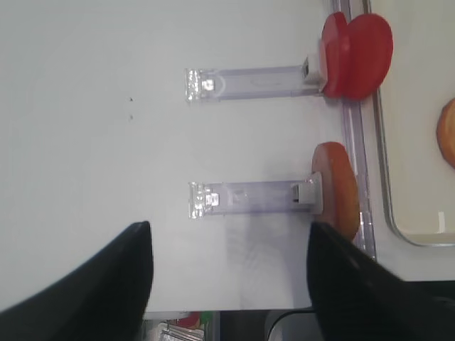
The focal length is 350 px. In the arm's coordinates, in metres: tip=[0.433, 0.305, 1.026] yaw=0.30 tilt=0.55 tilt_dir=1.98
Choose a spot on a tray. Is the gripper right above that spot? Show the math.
Tray: pixel (417, 87)
Where the gripper would land: (243, 220)
Offset right in the picture: about 0.190 m
Offset up in the picture: about 0.141 m
Picture right, in the arm's axes = (cos(yaw), sin(yaw)) = (cos(0.30), sin(0.30)) = (0.955, 0.296)
Picture up, in the arm's axes = (-sin(yaw), cos(yaw)) = (-0.296, 0.955)
Move = offset right * picture right + offset up * picture up = 0.190 * (0.955, 0.296) + 0.141 * (-0.296, 0.955) = (0.140, 0.191) m
Target = tip + move = (0.433, 0.305) + (0.140, 0.191) = (0.573, 0.496) m
Length of the move = sqrt(0.140^2 + 0.191^2) = 0.237 m
Lined up (within 0.02 m)? 0.237 >= 0.02, so no
